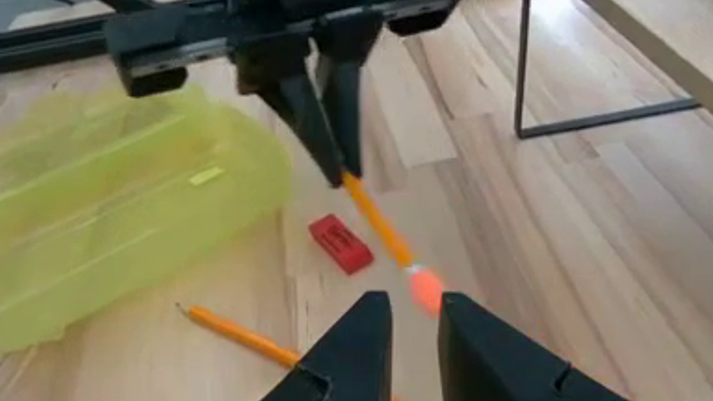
Roughly how far is the red eraser at <338, 242> from point <452, 97> in the actual scene?
A. 68.9 cm
B. 19.0 cm
C. 131.1 cm
D. 36.2 cm

B. 19.0 cm

Is it point <201, 134> or the red eraser at <338, 242> that's farther from the camera?
A. the red eraser at <338, 242>
B. point <201, 134>

B. point <201, 134>

Please report the distance between the lens and point <93, 175>.
A. 84.4 cm
B. 45.9 cm

B. 45.9 cm

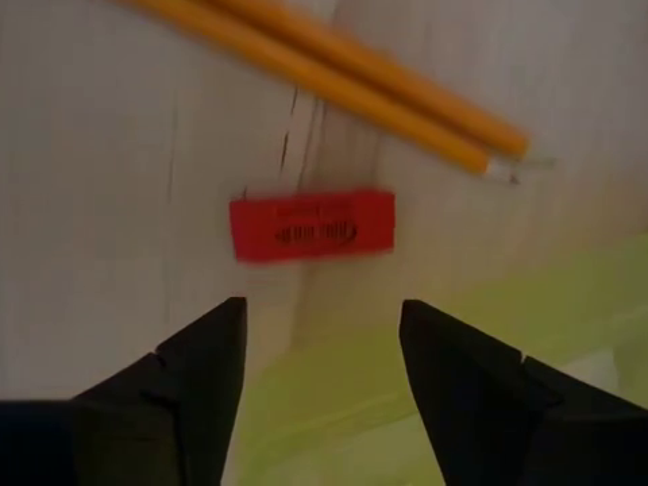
Roughly how far is the orange pencil at <363, 87> from the red eraser at <315, 224> in the actual scene?
A. 2.4 cm
B. 4.4 cm

B. 4.4 cm

Please report the distance between the lens and the red eraser at <315, 224>.
A. 63.0 cm
B. 14.0 cm
C. 29.7 cm
D. 133.4 cm

B. 14.0 cm

